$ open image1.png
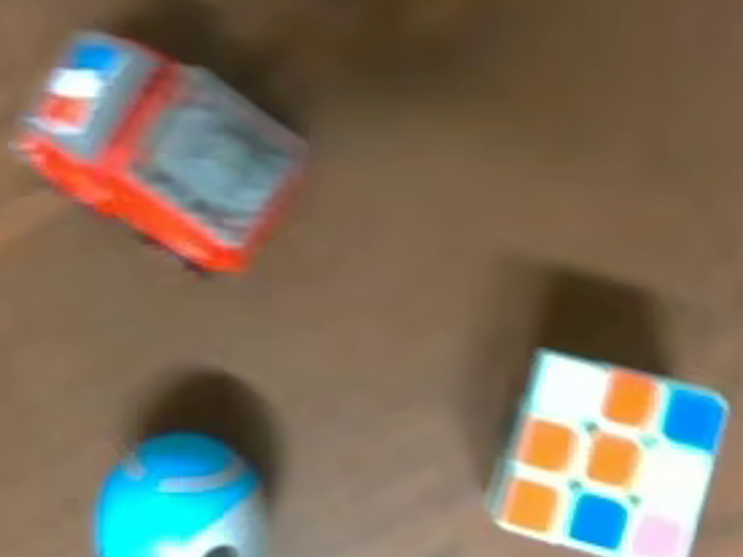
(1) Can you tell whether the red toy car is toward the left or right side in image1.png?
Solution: left
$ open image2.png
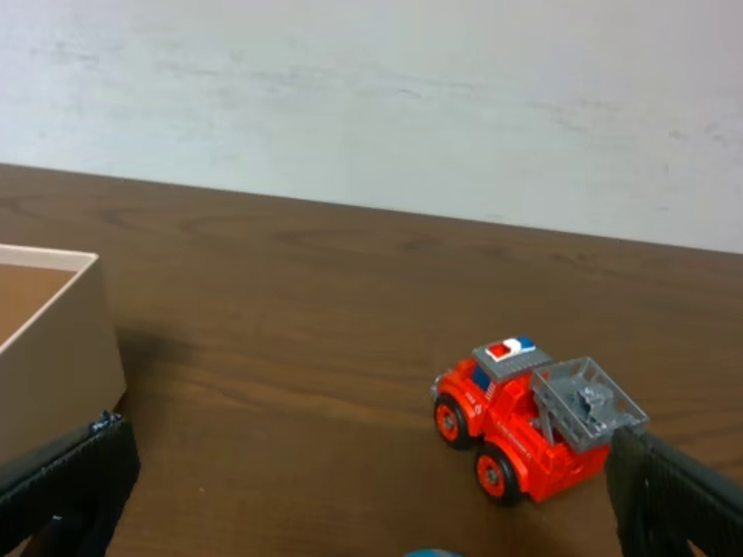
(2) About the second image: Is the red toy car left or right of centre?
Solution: right
